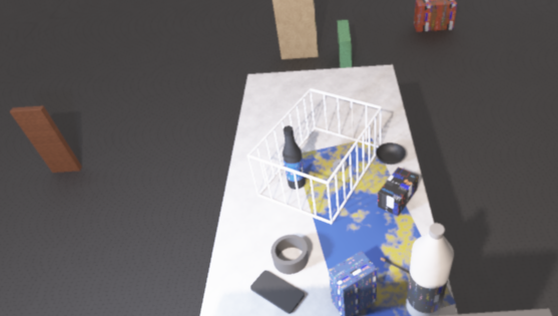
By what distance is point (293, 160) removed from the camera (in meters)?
1.33

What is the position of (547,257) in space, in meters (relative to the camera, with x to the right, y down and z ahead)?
(1.344, 0.499, 2.013)

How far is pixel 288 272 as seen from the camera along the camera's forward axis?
1.18 meters

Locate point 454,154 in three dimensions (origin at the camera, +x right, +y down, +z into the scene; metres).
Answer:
(1.112, -0.019, 2.625)

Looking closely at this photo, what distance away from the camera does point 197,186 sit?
2.75 m

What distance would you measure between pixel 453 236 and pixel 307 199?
119.8cm

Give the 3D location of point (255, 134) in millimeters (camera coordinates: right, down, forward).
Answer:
(-82, -86, 1651)

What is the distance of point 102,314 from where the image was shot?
2202mm

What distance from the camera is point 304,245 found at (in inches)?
46.95

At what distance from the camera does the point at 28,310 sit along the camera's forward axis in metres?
2.29

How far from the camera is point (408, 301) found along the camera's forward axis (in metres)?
1.03

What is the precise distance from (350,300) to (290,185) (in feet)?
1.60

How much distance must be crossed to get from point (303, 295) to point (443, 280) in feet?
1.24

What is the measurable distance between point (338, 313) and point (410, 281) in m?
0.22

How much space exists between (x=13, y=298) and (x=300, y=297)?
1.87m

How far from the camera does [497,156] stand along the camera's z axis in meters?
2.56

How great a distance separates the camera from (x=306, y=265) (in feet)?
3.92

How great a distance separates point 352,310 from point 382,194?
360 mm

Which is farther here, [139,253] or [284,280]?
[139,253]
